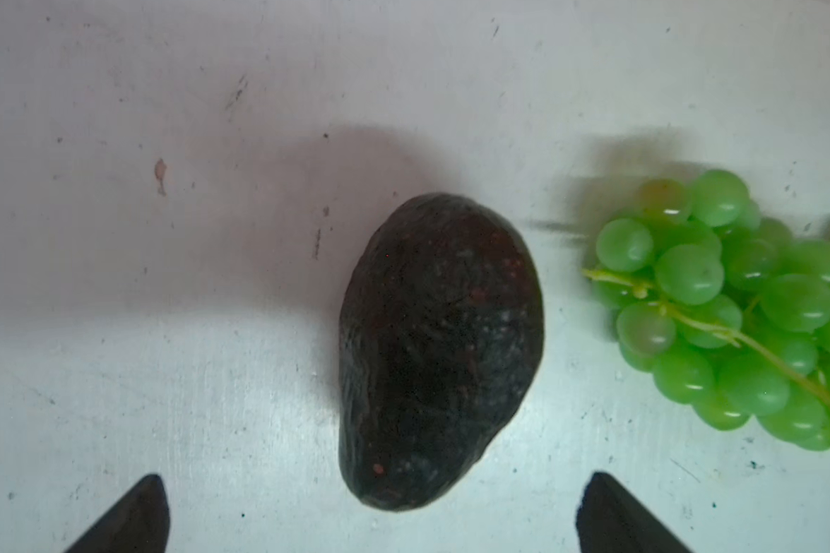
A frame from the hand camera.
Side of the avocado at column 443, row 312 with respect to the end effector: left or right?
Right.
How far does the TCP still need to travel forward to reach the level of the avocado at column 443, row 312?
40 millimeters.
